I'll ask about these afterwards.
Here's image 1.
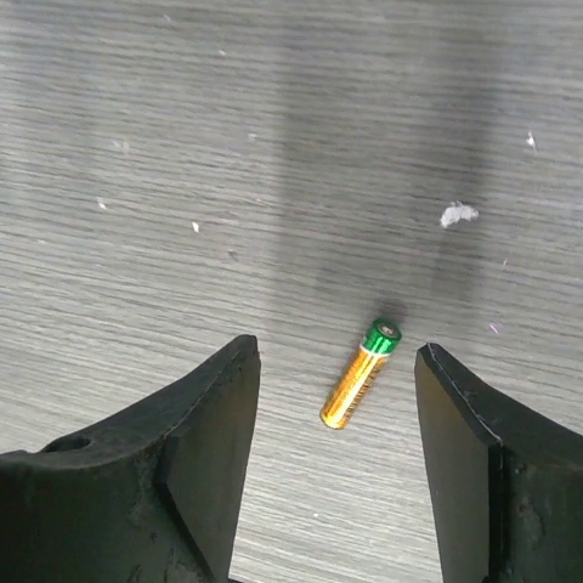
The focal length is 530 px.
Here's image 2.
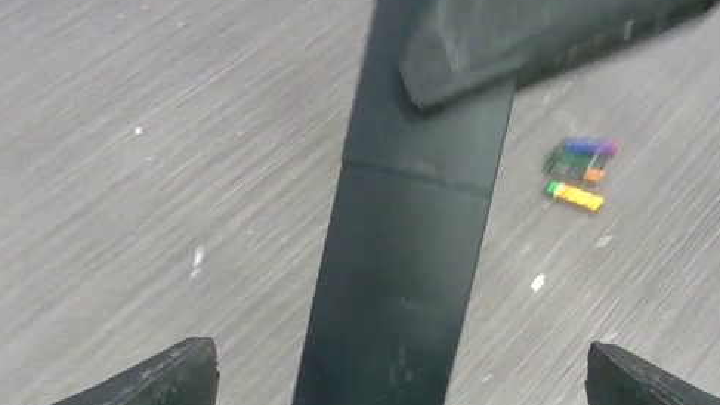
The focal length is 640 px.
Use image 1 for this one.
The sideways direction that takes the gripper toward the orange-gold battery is right.
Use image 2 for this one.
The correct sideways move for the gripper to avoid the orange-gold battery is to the left.
